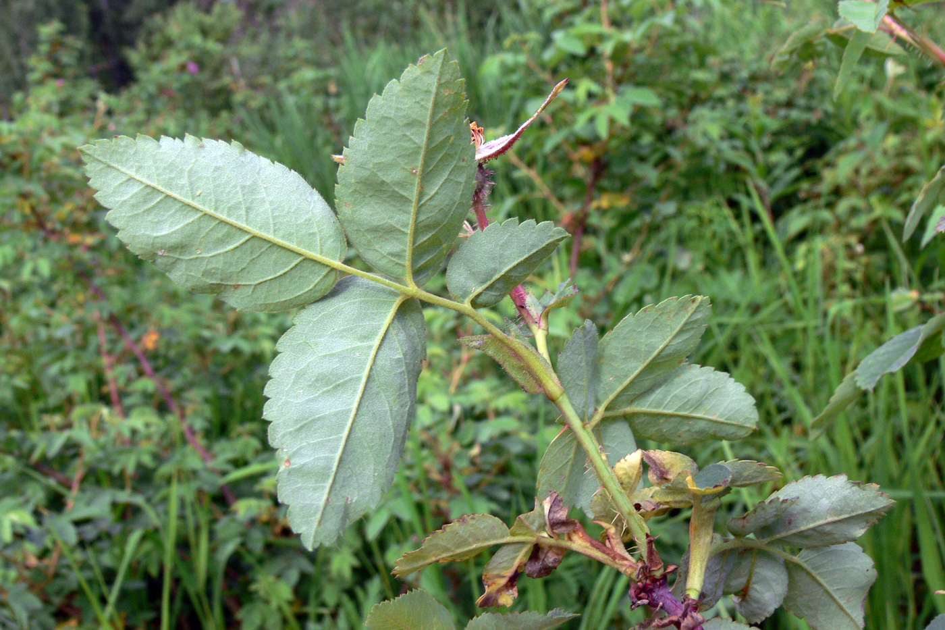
Prompt: What does the green leaflet seen at 343,403 measure across?
Response: About 2.1 cm.

Prompt: How long is the green leaflet seen at 343,403, as best you can tell?
Response: About 3.9 cm.

Prompt: How far away from the viewer does the green leaflet seen at 343,403 sit?
Response: About 13.3 cm.

